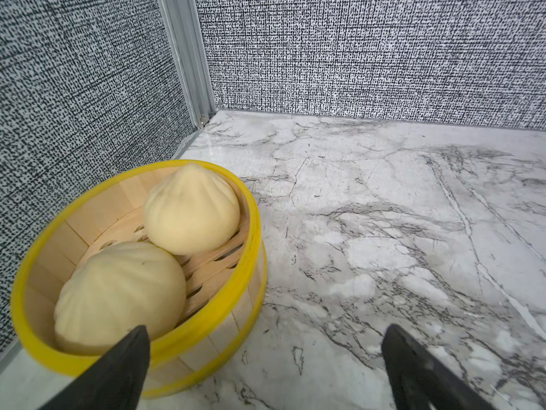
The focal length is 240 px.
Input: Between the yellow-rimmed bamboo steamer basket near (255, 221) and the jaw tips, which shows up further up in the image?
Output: the yellow-rimmed bamboo steamer basket near (255, 221)
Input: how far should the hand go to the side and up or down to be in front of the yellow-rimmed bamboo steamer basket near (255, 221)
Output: 0.004 m left, 0.005 m up
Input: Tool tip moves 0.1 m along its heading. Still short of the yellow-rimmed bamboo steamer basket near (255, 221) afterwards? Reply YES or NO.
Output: NO
